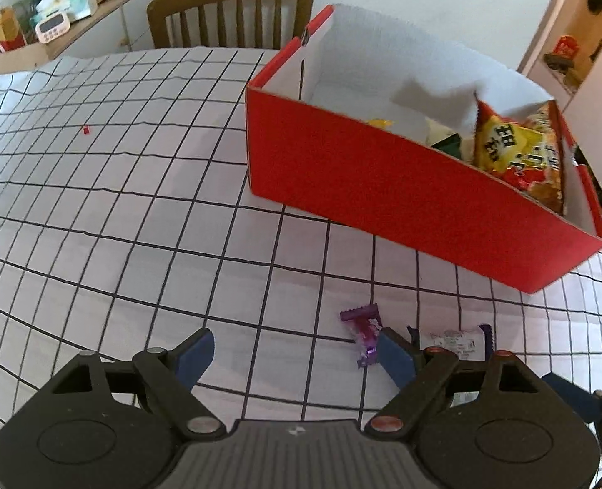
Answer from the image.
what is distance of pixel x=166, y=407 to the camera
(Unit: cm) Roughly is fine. 6
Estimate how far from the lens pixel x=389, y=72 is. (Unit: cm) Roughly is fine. 31
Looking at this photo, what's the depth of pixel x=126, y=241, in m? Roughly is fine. 0.22
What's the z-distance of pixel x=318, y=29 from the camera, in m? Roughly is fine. 0.24
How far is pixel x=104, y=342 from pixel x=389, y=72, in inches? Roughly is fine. 15
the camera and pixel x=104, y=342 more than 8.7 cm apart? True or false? true
